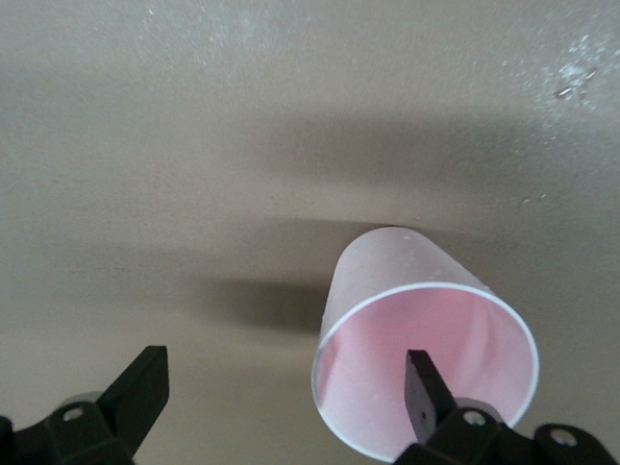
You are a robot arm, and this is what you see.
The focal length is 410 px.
Euclidean distance, fingertips → the cup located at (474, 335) in centimetres? Tell me briefly. -> Looks like 8.3 centimeters.
